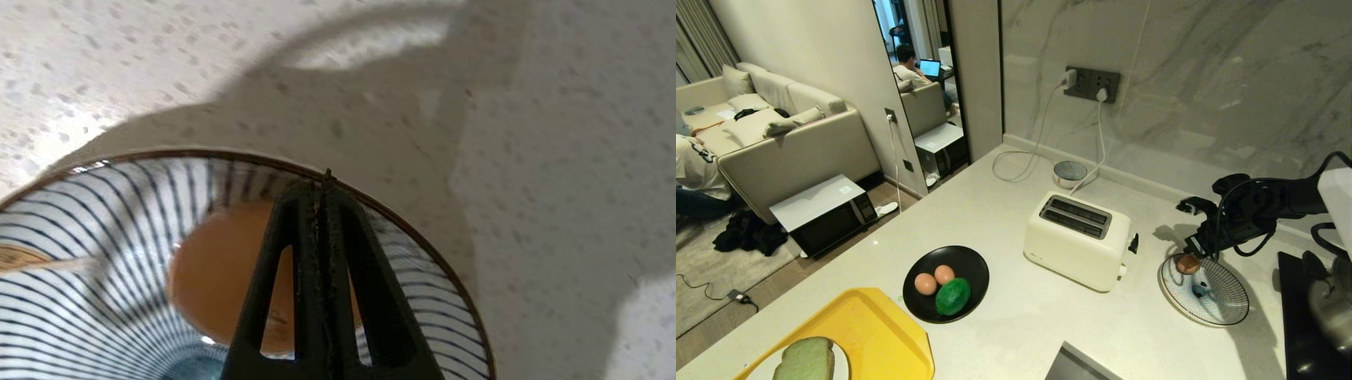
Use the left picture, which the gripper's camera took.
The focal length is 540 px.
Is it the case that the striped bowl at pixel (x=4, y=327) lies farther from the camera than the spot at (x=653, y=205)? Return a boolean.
False

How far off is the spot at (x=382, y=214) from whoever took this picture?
15 centimeters.

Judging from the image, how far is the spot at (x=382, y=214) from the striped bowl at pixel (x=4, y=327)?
12 centimeters.

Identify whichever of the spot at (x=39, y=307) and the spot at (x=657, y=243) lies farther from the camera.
The spot at (x=657, y=243).

